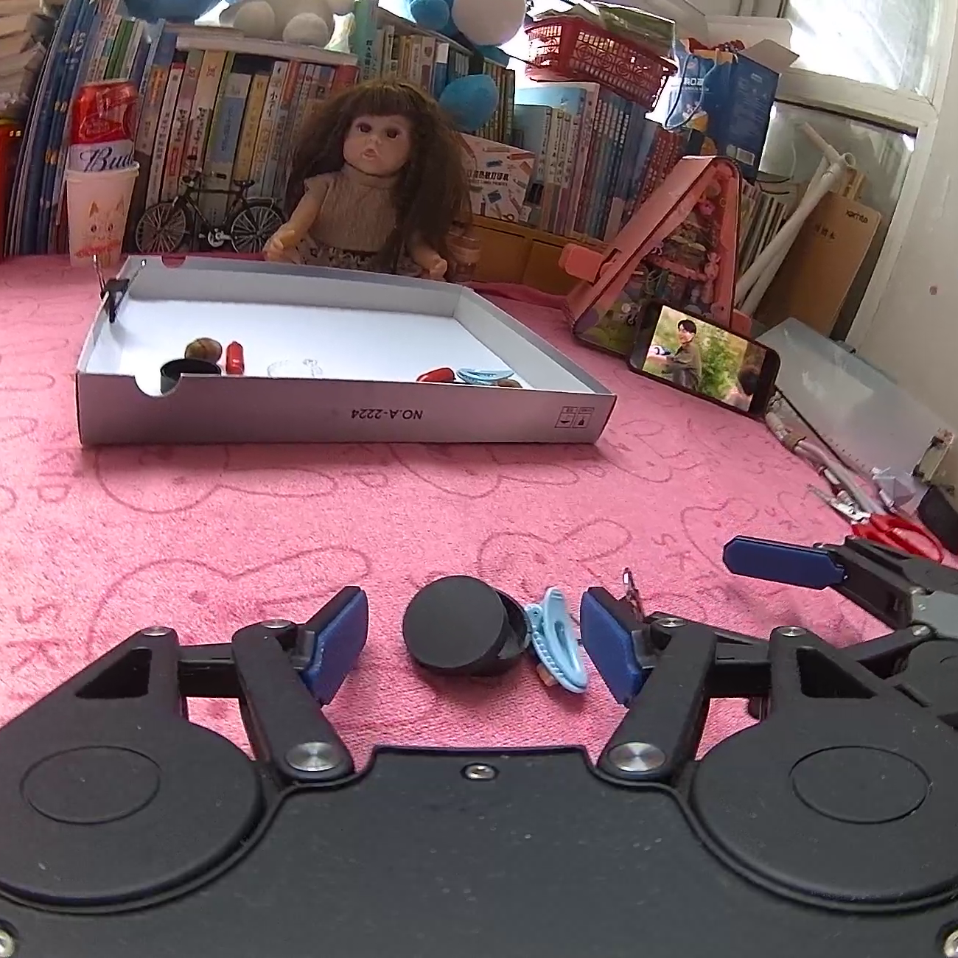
If we keep only the pixel columns to the right of the black round cap at pixel (463, 634)'s center, is the phone's center kept? Answer: yes
If someone viewed this photo upside down, would the black round cap at pixel (463, 634) look lower than the phone to them? Answer: no
If the phone must leave the photo by the nearest side, which way does it travel, right or left? Answer: right
To move the view from the doll over to the light blue hair clip, should the camera pan right or left? Answer: right
